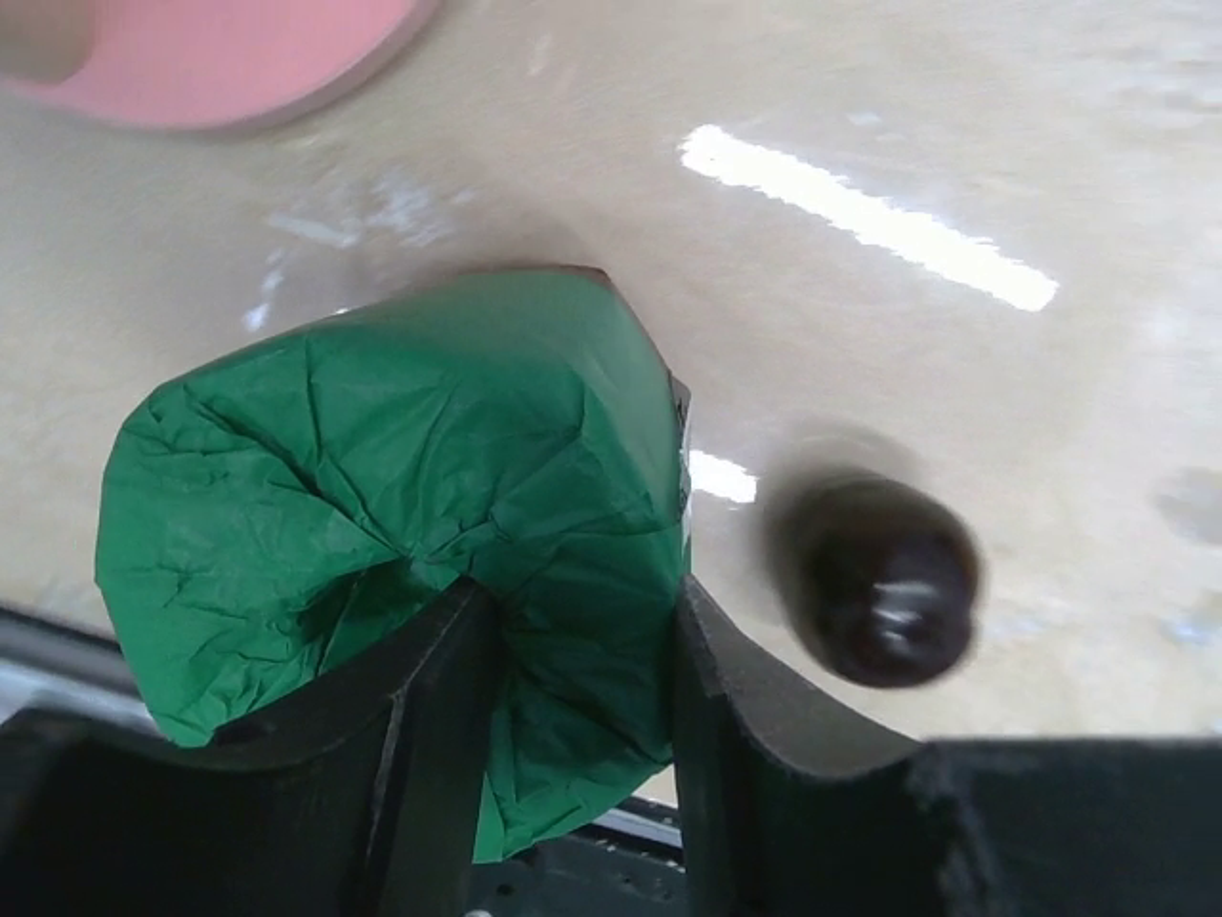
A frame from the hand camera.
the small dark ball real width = 5.0 cm
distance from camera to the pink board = 18.3 cm
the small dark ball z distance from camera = 20.7 cm
